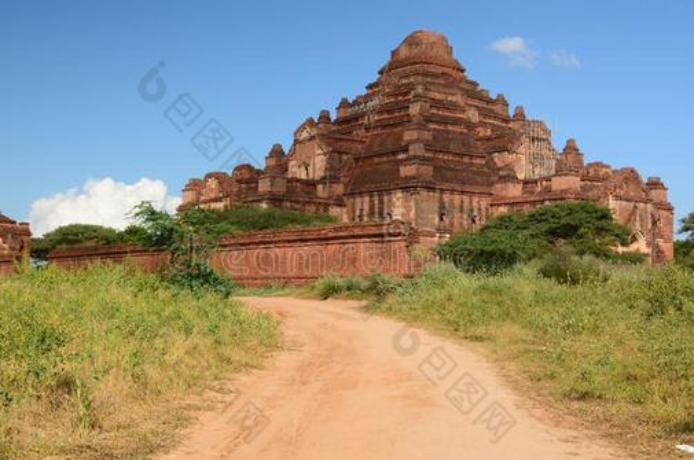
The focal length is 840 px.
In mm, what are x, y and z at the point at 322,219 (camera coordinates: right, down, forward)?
(-1148, -509, 38721)

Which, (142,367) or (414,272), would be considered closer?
(142,367)

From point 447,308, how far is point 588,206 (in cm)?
1831

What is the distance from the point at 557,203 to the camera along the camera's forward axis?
3431 centimetres

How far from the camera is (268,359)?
11.6 meters

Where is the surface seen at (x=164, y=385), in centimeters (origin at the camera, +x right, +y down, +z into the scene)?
(-187, 159, 849)

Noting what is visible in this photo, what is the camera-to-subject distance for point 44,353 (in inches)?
319

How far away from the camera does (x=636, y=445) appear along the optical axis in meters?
7.19

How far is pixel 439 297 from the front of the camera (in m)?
17.5

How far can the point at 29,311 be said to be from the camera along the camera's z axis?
9593 mm

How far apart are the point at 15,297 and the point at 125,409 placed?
5271 mm

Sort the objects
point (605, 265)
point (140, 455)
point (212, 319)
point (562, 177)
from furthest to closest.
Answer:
point (562, 177) → point (605, 265) → point (212, 319) → point (140, 455)

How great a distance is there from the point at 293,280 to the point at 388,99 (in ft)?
63.0

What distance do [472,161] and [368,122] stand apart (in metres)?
6.19

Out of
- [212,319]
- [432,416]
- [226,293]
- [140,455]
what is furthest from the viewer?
[226,293]

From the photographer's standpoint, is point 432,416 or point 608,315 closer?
point 432,416

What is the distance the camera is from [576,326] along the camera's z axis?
1302cm

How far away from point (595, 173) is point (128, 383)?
34.2 m

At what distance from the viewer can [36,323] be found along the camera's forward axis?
8.80 m

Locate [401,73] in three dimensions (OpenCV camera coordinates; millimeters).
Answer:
(2895, -8266, 44389)

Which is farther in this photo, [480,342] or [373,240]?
[373,240]

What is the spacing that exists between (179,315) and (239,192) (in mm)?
29568

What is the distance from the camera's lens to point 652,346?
10364mm
